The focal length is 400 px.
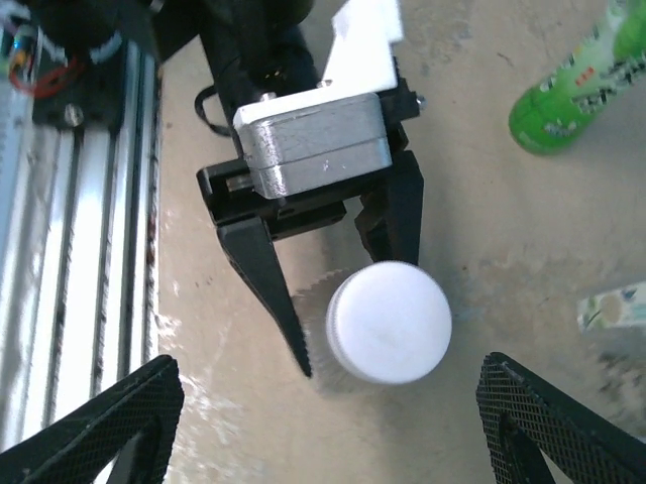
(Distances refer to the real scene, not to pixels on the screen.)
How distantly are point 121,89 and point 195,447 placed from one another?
1.024ft

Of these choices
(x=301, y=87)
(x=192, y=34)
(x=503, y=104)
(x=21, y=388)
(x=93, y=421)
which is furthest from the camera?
(x=503, y=104)

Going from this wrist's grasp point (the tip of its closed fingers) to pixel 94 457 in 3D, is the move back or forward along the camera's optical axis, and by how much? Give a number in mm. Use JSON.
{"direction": "back", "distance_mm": 33}

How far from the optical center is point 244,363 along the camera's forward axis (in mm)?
307

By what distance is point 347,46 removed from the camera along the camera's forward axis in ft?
0.406

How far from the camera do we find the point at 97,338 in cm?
29.9

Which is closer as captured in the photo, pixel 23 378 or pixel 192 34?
pixel 192 34

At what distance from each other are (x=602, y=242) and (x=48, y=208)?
0.507 m

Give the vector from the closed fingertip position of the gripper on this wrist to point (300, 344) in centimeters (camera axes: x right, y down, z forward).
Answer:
(-1.2, 1.5, 8.3)

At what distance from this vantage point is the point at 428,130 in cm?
39.9

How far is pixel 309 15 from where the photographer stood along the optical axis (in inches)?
16.77

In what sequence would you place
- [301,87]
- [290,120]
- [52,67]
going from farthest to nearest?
[52,67]
[301,87]
[290,120]

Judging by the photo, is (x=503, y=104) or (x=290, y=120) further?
(x=503, y=104)

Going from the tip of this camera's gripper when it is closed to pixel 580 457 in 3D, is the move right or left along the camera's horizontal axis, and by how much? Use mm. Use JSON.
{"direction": "right", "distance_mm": 37}

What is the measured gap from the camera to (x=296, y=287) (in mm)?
330

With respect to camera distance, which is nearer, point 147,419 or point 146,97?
point 147,419

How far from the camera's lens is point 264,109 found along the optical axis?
11.6cm

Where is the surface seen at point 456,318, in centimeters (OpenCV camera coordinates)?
(11.6, 6.8, 34.2)

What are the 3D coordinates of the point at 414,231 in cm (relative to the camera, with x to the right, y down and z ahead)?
(4.3, -0.4, 18.9)

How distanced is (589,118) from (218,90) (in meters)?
0.329

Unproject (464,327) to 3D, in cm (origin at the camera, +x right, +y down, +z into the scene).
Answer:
(12.2, 7.6, 34.1)

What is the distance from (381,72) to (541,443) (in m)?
0.107

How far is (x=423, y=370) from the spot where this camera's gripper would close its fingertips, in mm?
42

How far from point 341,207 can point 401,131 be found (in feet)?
0.186

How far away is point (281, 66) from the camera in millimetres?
198

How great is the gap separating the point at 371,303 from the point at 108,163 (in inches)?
12.28

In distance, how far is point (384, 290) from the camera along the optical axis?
0.416 feet
